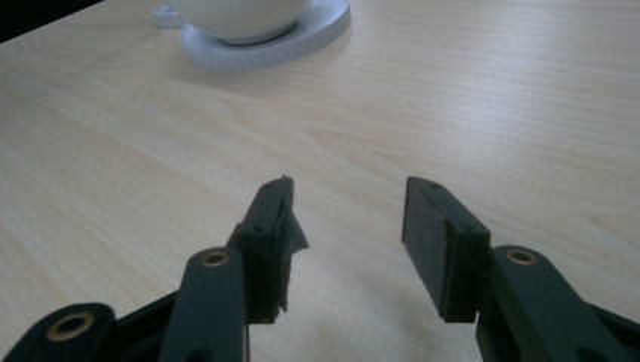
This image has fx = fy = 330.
Looking through the camera, the surface at (x=298, y=201) is about 170 millimeters away.
Looking through the camera, the surface at (x=427, y=225) is about 85 millimeters away.
Looking through the camera, the surface at (x=163, y=186) is about 194 millimeters away.
Looking through the camera, the surface at (x=553, y=142) is about 170 millimeters away.
Looking through the camera, the surface at (x=603, y=223) is about 135 millimeters away.
Looking through the camera, the surface at (x=432, y=104) is about 207 millimeters away.
The segment joining the surface at (x=298, y=201) and the surface at (x=427, y=225) has a length of 94 millimeters.
